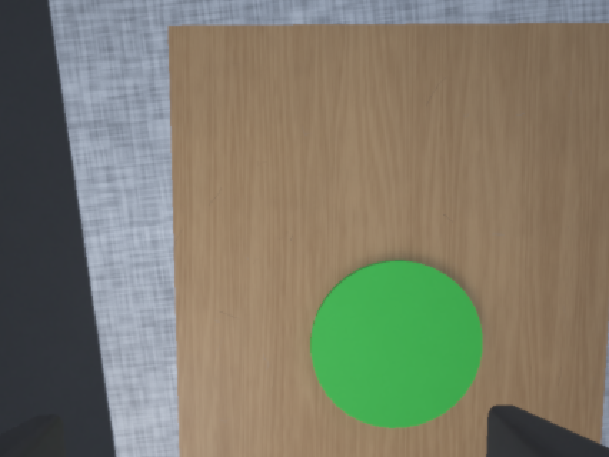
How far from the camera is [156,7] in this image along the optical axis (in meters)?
0.25

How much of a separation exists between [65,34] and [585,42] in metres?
0.29

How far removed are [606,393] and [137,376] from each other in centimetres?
28.3

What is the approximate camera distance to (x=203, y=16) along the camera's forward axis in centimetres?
25.5

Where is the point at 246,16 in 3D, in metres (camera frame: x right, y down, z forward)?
(-0.033, -0.119, 0.257)

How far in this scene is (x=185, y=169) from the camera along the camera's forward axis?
0.26m

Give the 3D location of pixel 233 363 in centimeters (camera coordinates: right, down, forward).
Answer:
(-4.3, 8.1, 27.9)

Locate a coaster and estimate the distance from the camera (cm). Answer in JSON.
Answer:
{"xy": [396, 343], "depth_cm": 28.1}

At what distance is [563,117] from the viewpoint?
27.6cm

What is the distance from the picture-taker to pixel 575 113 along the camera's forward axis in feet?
0.91

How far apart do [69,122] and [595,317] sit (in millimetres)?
329

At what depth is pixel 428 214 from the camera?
277mm

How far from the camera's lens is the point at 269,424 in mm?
285

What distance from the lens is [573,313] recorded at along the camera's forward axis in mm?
290
